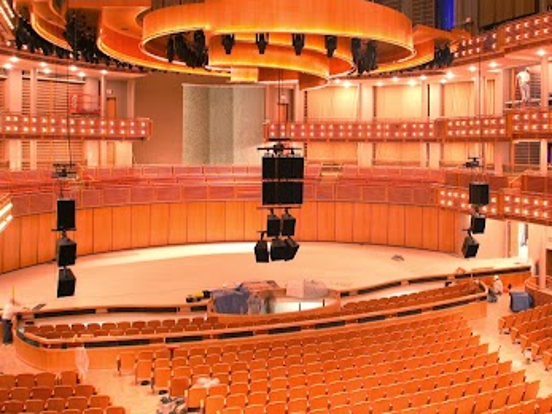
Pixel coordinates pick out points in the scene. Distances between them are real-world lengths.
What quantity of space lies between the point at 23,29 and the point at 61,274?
6.60 meters

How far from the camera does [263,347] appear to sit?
52.3 ft

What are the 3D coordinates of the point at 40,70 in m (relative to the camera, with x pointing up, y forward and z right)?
(5.76, 27.01, -9.57)

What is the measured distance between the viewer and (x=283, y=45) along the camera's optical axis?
1370cm

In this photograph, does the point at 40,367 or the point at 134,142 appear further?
the point at 134,142

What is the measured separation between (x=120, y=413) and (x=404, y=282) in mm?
11292

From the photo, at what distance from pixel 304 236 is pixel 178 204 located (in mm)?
5838

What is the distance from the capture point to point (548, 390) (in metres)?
13.1

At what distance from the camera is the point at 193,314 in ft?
59.6

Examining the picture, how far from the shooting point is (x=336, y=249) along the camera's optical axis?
27.4 metres

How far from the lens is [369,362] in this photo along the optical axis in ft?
46.8

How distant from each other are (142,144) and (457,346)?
19544 millimetres

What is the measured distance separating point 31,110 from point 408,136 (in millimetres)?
15497

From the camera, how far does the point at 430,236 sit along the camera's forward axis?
26.7 metres

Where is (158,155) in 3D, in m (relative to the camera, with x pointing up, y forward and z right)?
(2.54, 30.16, -5.37)

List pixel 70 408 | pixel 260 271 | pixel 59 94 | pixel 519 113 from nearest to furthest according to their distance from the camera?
pixel 70 408 < pixel 519 113 < pixel 260 271 < pixel 59 94

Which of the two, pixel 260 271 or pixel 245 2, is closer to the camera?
pixel 245 2

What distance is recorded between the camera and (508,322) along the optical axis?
668 inches

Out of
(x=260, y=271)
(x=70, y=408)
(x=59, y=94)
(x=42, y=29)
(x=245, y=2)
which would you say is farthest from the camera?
(x=59, y=94)

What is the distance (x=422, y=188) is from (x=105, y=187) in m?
13.2

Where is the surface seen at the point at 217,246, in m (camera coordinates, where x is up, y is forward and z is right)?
(-1.64, 28.14, -2.43)

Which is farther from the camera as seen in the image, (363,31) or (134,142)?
(134,142)

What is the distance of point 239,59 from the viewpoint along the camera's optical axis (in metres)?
14.3
